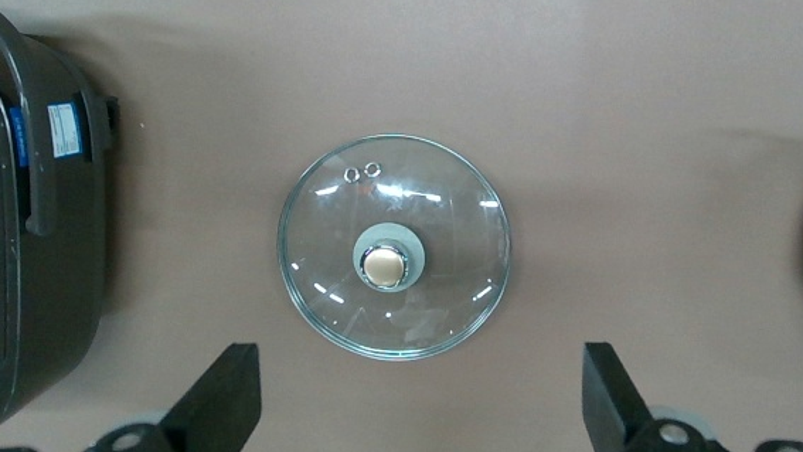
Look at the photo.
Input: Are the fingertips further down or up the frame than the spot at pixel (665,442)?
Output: In the frame, the fingertips appear further up.
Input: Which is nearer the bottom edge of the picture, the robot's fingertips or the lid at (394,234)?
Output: The robot's fingertips are nearer the bottom of the picture than the lid at (394,234).
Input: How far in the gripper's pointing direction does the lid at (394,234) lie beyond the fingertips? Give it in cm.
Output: 36.3 cm ahead.
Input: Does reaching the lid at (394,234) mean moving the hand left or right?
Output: Left, as far as I can tell.
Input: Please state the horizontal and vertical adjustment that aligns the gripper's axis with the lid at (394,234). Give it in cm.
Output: It's 5.1 cm left and 5.3 cm down.
